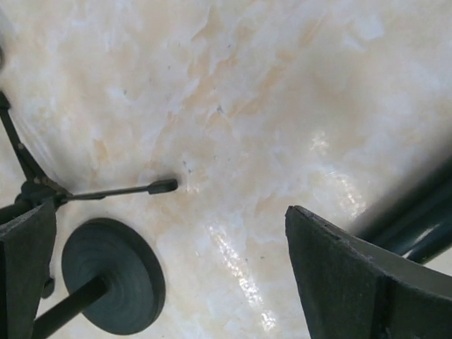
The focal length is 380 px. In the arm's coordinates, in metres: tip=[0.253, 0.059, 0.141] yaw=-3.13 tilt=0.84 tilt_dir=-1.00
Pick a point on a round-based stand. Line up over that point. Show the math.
Round-based stand: at (109, 253)
Where the gripper would land: (269, 159)
Offset right in the picture ≈ -0.131 m
Offset up in the picture ≈ -0.093 m
Picture right, in the arm's axes = (cos(yaw), sin(yaw)) = (cos(-3.13), sin(-3.13)) = (-1.000, -0.012)
Picture up, in the arm's axes = (-sin(yaw), cos(yaw)) = (0.012, -1.000)
Move = offset right × picture right + offset up × picture up = -0.131 × (-1.000, -0.012) + (-0.093) × (0.012, -1.000) = (0.130, 0.095) m
Target = tip + move = (0.253, 0.059) + (0.130, 0.095) = (0.383, 0.154) m
Length of the move = √(0.130² + 0.095²) = 0.161 m
Lined up before moving (within 0.02 m)? 0.161 ≥ 0.02, so no
